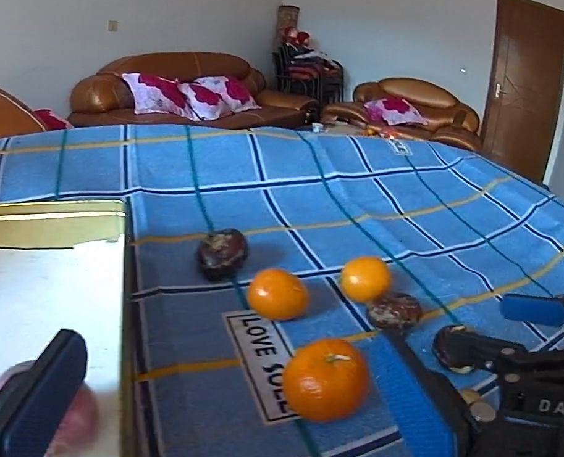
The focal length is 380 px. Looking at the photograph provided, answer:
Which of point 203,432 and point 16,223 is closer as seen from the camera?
point 203,432

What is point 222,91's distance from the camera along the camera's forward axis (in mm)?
2840

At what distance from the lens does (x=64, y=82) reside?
2.219 metres

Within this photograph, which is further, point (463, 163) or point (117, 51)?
point (117, 51)

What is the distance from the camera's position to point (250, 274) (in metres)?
0.305

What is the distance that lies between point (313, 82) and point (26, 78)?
280.1 centimetres

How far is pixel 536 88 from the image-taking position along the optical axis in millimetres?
3262

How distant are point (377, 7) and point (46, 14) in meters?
3.416

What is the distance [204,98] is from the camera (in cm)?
258.5

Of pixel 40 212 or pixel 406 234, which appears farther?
pixel 406 234

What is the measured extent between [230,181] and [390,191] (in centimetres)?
20.4

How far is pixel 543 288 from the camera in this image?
333 millimetres

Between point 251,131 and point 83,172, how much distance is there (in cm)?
21.0

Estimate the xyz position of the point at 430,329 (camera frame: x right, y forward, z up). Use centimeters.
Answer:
(11.5, 26.6, -7.5)

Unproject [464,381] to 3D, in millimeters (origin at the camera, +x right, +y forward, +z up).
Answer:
(126, 219, -101)

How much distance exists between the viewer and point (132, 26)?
2.546 meters

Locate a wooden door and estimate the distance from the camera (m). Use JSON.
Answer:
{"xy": [524, 79], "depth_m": 3.296}

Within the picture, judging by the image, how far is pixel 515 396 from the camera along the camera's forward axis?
0.437ft
